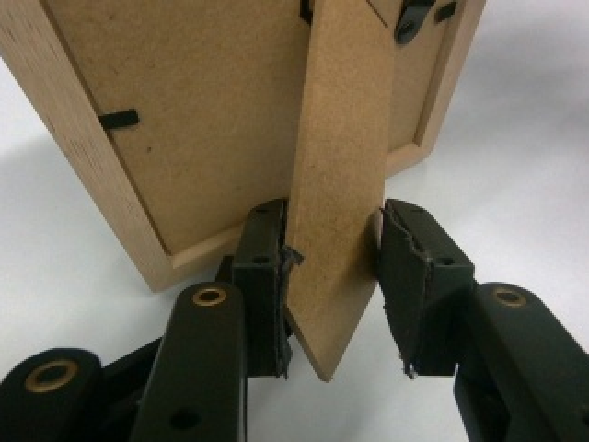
How much distance separates the camera from the point at [466, 87]? (in millimeters) Digits only. Answer: 193
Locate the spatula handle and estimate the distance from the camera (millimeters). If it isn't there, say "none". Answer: none
What's the distance from my viewpoint to the point at [459, 196]? (in millimeters) Digits only. Answer: 162
